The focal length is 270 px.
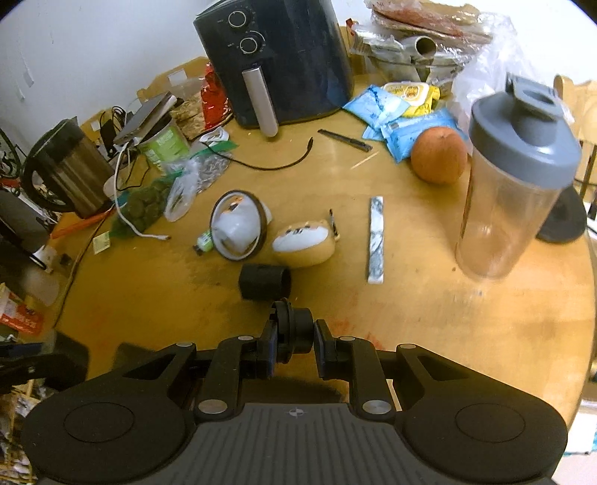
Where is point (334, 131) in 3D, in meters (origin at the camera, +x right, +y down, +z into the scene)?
(0.070, -0.233, 0.467)

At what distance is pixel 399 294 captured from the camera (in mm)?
273

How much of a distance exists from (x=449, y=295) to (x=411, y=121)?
0.274 m

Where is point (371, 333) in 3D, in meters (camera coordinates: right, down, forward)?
(0.074, 0.072, 0.260)

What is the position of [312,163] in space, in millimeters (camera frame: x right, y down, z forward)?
(27, -154, 430)

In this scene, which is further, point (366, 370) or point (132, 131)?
point (132, 131)

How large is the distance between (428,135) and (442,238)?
134mm

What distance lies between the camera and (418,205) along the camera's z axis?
327mm

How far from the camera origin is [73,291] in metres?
0.454

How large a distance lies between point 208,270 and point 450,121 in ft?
1.402

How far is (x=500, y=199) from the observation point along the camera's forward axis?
0.160 meters

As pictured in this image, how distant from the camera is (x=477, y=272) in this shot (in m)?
0.242

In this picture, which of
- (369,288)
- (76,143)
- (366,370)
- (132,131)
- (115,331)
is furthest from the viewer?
(76,143)

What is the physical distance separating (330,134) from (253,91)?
153mm

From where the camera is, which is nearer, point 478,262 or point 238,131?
point 478,262

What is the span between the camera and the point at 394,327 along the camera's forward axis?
256 millimetres

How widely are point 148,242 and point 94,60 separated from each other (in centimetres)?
102.2

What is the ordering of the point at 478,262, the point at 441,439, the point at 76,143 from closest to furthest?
the point at 441,439 < the point at 478,262 < the point at 76,143

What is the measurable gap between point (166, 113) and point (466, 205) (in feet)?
1.869

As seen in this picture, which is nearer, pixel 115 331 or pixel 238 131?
pixel 115 331

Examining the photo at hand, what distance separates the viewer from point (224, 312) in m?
0.322

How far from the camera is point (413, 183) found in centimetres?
34.8

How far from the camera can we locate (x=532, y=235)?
172 millimetres
